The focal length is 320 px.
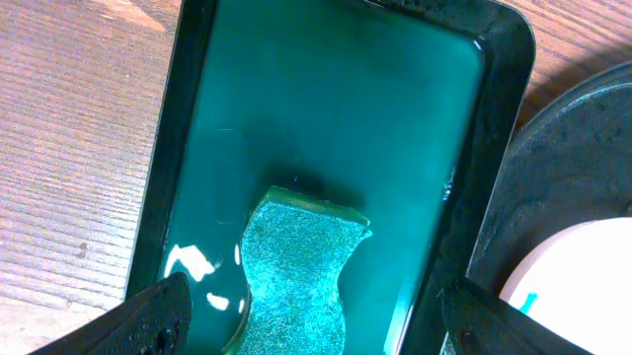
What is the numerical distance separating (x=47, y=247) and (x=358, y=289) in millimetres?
196

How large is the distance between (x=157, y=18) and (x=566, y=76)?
0.899 ft

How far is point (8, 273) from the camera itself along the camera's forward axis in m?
0.19

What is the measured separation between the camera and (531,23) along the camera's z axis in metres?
0.22

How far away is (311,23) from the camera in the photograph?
0.19 m

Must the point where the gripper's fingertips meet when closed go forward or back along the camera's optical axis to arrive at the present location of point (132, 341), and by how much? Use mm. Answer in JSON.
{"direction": "back", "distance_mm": 28}

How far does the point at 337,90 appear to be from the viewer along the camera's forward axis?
0.20 m

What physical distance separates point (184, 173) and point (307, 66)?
9.9 centimetres

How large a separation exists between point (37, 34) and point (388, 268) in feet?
0.82

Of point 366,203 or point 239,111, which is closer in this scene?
point 239,111

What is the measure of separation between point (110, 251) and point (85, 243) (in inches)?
0.58

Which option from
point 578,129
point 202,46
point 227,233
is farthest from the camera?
point 578,129

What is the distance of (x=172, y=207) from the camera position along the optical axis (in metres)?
0.19

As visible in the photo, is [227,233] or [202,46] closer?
[202,46]

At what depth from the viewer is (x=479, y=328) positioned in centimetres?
7.7

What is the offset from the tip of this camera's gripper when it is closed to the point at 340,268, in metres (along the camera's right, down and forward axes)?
(0.014, 0.022, 0.103)

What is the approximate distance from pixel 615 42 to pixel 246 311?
0.32m

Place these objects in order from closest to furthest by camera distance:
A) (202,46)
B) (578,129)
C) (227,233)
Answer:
(202,46) → (227,233) → (578,129)

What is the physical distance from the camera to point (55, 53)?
0.570 feet

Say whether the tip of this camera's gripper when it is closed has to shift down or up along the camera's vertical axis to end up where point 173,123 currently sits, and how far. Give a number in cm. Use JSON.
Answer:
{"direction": "up", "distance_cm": 6.3}

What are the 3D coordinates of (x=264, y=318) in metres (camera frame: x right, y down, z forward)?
(-0.034, 0.087, 0.199)

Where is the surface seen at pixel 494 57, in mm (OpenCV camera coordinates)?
(112, -77, 203)

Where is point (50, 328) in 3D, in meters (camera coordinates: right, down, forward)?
(-0.165, 0.093, 0.196)

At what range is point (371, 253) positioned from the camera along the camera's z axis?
0.724 ft

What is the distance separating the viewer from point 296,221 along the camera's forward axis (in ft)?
0.61

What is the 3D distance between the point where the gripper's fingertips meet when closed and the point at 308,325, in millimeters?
121
